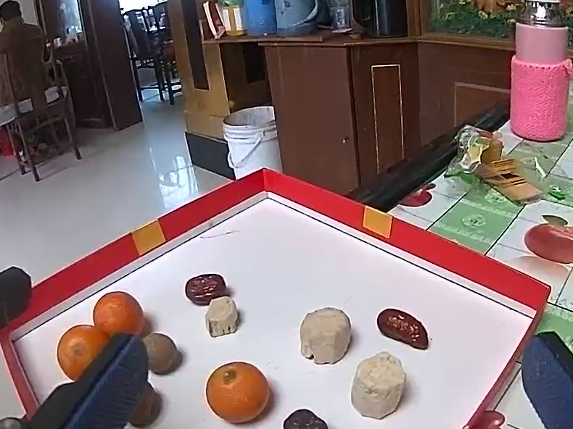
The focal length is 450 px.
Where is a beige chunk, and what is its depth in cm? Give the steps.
Position in the image: (328, 326)
Edge pixels: (325, 308), (325, 364)
Size in pixels = 364 - 308 = 56 px
True size ≈ 3.1 cm
Distance = focal length × true size / size in pixels = 450 × 3.1 / 56 = 24.9 cm
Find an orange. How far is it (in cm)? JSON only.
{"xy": [238, 388], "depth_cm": 19.5}
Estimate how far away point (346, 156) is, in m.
1.682
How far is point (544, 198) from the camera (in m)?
0.393
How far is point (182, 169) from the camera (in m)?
2.457
